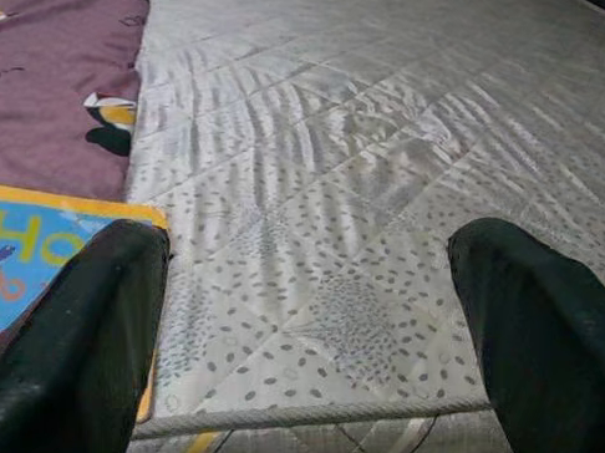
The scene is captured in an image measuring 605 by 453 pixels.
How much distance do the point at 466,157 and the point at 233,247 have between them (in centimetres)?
34.6

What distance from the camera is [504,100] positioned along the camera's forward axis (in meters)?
0.81

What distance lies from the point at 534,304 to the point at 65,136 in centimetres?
50.5

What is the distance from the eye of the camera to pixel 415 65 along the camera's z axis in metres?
0.87

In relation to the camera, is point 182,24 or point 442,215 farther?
point 182,24

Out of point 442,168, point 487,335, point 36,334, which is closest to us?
point 36,334

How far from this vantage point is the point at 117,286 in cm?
7.0

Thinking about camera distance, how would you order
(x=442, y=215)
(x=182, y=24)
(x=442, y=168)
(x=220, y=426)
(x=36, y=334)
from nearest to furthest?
1. (x=36, y=334)
2. (x=220, y=426)
3. (x=442, y=215)
4. (x=442, y=168)
5. (x=182, y=24)

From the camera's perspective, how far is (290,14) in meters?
0.98

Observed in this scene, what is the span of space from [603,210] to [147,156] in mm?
514

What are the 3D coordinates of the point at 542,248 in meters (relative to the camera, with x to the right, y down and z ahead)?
(0.039, 0.003, 0.085)

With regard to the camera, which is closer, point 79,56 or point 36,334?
point 36,334

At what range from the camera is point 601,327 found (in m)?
0.07

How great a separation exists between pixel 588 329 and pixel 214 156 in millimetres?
510

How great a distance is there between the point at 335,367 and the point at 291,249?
0.403ft

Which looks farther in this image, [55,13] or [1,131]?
[55,13]

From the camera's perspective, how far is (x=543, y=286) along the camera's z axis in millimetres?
75

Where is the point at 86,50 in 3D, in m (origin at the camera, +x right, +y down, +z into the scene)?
(-0.291, -0.237, 0.654)

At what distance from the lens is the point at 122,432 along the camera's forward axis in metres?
0.08

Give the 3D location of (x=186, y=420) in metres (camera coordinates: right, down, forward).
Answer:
(-0.073, 0.121, 0.317)

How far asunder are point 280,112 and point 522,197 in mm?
308

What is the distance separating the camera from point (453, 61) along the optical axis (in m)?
0.92

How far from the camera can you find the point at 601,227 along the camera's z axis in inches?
22.39
